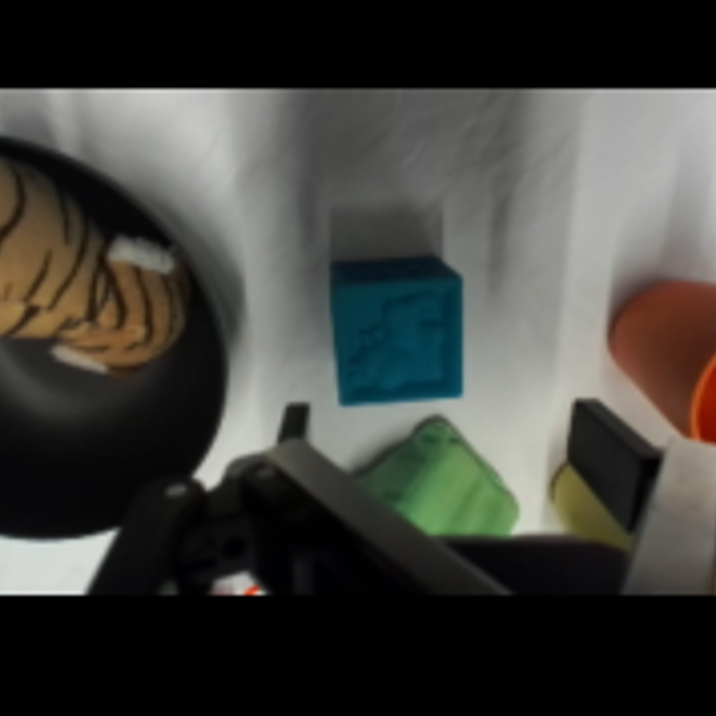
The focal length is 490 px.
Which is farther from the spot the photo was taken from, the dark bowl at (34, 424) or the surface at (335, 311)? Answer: Of the two, the dark bowl at (34, 424) and the surface at (335, 311), the farther is the dark bowl at (34, 424).
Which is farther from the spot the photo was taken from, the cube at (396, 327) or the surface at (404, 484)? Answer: Of the two, the cube at (396, 327) and the surface at (404, 484), the farther is the surface at (404, 484).
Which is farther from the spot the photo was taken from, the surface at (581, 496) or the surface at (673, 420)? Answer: Of the two, the surface at (581, 496) and the surface at (673, 420), the farther is the surface at (581, 496).
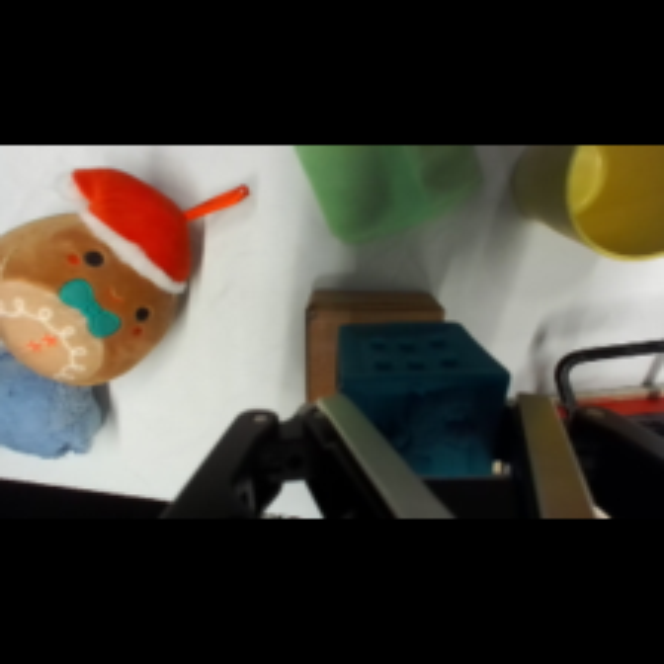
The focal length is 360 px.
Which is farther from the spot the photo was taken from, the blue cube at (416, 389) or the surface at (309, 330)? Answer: Of the two, the blue cube at (416, 389) and the surface at (309, 330), the farther is the surface at (309, 330).
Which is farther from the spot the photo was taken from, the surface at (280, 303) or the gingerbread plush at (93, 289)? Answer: Of the two, the surface at (280, 303) and the gingerbread plush at (93, 289), the farther is the surface at (280, 303).
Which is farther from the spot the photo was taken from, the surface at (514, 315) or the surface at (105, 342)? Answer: Of the two, the surface at (514, 315) and the surface at (105, 342), the farther is the surface at (514, 315).
